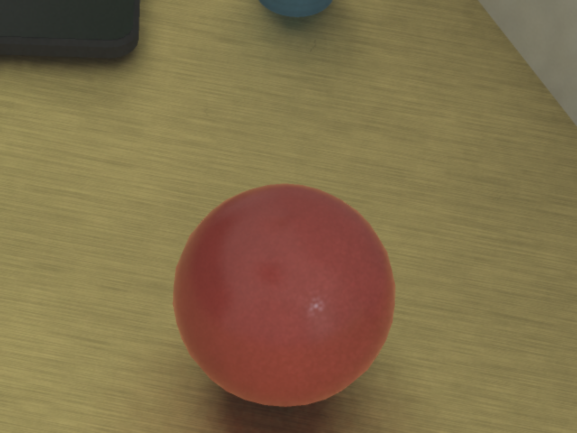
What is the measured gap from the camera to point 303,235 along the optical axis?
747 millimetres

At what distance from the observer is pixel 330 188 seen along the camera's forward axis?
85.3cm

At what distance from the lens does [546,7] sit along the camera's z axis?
34.44 inches

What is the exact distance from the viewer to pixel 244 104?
0.88 m

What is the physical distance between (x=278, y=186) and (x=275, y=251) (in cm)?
3.1

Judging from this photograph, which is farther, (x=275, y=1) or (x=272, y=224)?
(x=275, y=1)

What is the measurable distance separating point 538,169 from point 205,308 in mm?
163

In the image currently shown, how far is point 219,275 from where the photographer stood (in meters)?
0.75

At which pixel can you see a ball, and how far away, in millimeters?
(284, 295), 741 millimeters

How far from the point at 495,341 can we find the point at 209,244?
109 millimetres

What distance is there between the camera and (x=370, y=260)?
0.76 m

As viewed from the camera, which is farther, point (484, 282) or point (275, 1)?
point (275, 1)

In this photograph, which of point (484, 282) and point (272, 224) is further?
point (484, 282)

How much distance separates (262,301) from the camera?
2.433ft

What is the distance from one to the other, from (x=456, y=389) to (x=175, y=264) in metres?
0.10

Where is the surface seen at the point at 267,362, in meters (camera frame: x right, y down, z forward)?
(-0.006, 0.042, 0.747)

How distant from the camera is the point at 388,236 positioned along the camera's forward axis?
83.9 centimetres

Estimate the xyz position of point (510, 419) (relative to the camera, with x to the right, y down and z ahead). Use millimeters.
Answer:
(68, 62, 790)
